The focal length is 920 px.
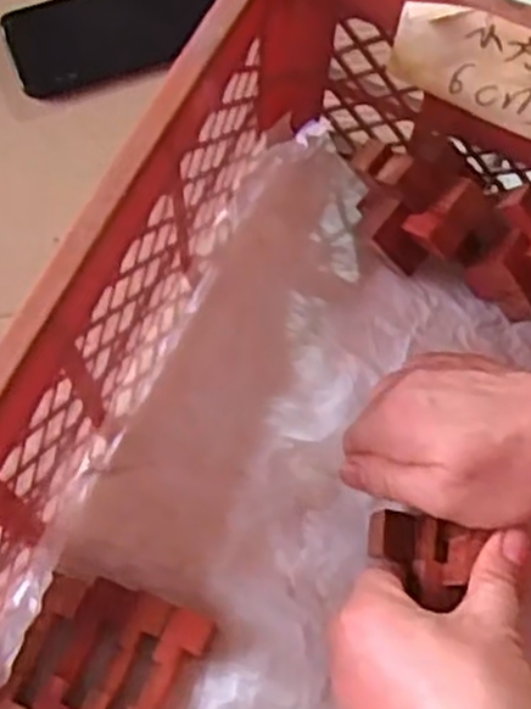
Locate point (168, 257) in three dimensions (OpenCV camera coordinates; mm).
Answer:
(-54, -54, 511)

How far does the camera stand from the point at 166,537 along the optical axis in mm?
520

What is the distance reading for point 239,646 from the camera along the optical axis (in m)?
0.498

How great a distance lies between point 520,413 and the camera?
0.431m

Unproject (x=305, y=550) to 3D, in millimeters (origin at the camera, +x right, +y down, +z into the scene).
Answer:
(21, 104, 518)

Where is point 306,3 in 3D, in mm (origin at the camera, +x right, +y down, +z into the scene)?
(22, -191, 483)

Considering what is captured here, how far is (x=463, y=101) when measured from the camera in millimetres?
518

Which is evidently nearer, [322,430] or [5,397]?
[5,397]

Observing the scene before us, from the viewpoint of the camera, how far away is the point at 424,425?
0.443 metres

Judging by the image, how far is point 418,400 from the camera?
456mm

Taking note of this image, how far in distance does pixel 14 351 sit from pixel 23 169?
0.279m

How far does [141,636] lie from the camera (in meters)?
0.488

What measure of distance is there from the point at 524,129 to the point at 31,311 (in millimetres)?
300

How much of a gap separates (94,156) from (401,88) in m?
0.220

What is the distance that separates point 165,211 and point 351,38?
0.498 feet

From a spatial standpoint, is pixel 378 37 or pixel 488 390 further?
pixel 378 37

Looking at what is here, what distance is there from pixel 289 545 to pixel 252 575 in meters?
0.025

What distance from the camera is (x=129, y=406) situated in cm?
54.0

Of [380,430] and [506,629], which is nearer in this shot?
[506,629]

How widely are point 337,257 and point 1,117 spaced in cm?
26.1

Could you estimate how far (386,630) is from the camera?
1.300 ft

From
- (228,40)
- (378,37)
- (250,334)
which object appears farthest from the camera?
(250,334)

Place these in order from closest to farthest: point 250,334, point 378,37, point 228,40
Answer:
point 228,40 < point 378,37 < point 250,334
